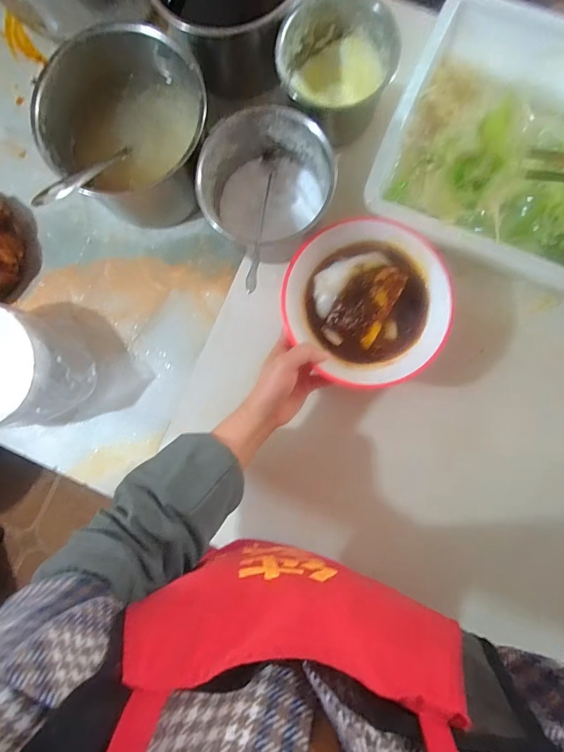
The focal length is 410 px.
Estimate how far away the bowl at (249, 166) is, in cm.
51.9
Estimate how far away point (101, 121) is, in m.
0.461
